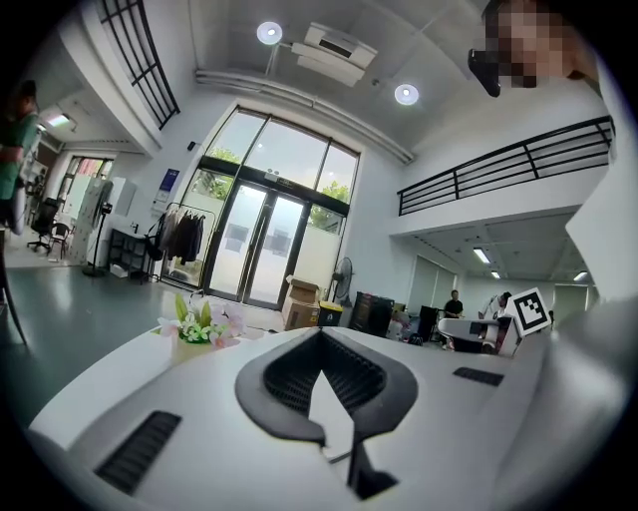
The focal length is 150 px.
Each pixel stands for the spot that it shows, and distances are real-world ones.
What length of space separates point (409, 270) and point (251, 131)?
5.404 meters

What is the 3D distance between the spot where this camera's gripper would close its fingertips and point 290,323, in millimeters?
2353

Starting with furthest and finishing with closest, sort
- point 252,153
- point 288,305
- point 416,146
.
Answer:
point 416,146, point 252,153, point 288,305

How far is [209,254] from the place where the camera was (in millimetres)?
2515

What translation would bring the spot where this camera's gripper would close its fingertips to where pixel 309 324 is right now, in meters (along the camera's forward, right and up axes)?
(2.170, -0.162, -1.058)

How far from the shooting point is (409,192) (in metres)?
3.447

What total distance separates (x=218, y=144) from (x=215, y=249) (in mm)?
2380

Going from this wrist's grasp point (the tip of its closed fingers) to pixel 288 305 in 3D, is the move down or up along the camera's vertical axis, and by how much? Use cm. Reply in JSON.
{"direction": "down", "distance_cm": 77.9}

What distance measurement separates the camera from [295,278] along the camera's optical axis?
8.534ft

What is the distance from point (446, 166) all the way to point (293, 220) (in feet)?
11.951

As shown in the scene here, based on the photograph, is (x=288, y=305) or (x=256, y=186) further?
(x=256, y=186)

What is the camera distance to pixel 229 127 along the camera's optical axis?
2615 millimetres

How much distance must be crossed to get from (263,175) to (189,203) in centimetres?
161.6

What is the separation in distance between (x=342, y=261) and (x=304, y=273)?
84.1 cm

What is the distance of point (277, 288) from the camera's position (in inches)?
117.36

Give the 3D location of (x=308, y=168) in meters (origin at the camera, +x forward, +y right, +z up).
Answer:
(3.235, -0.248, 2.040)

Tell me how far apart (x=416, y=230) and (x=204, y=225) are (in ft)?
13.823

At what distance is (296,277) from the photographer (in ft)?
9.133

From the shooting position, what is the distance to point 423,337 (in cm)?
366.9

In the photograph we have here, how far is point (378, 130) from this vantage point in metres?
3.106

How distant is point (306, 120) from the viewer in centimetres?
297.8

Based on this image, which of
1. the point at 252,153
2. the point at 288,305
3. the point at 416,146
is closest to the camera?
the point at 288,305

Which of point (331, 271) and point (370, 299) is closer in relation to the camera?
point (370, 299)

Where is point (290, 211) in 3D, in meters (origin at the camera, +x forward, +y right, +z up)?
(3.113, -0.609, 0.945)

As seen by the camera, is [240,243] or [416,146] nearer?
[240,243]

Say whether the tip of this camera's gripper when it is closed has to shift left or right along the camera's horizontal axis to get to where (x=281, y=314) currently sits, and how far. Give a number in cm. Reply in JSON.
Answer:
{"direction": "left", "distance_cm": 73.7}

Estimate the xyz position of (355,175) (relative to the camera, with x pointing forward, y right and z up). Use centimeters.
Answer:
(361.2, 94.4, 209.5)
